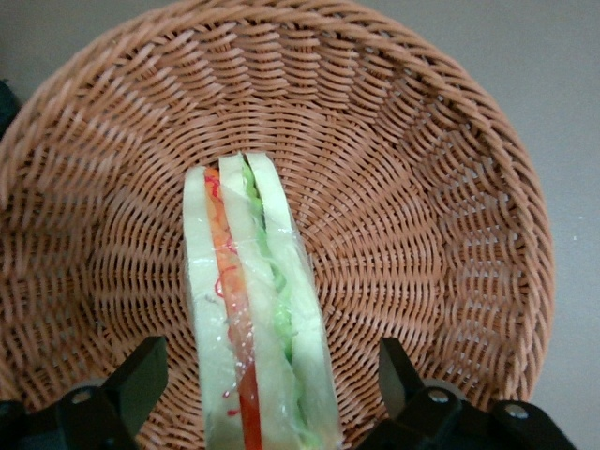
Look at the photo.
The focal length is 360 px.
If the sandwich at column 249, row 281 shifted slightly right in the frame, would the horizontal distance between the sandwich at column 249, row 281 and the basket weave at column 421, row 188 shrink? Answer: Yes.
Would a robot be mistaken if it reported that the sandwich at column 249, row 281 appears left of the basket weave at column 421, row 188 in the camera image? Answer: No.
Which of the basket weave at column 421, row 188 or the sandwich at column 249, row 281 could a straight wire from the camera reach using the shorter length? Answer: The sandwich.
